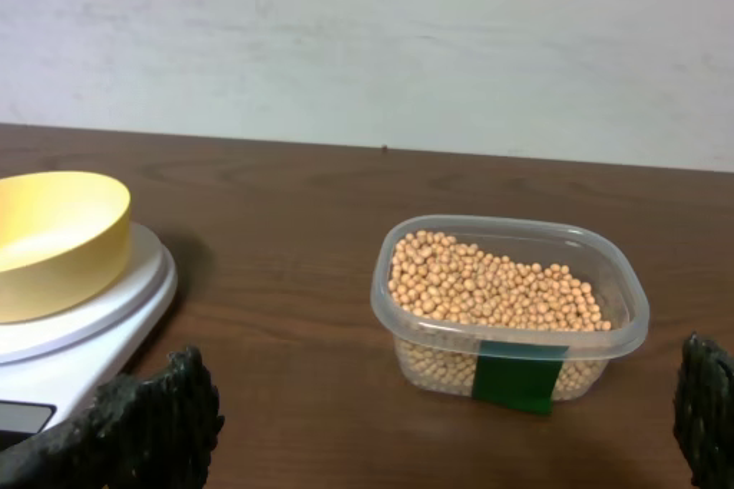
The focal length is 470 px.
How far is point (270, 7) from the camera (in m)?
0.523
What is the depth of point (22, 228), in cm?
31.6
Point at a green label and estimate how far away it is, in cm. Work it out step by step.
Pixel: (513, 380)
Endpoints: (476, 367), (555, 381)
Apparent span = sqrt((555 - 476)**2 + (381 - 367)**2) = 80 px
Actual span ~ 4.6 cm
Depth = focal length * actual span / apparent span = 470 * 4.6 / 80 = 27.0 cm
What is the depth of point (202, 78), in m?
0.563
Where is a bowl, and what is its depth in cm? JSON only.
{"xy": [55, 214], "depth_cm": 32.2}
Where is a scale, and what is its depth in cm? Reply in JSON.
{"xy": [55, 354], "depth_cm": 26.5}
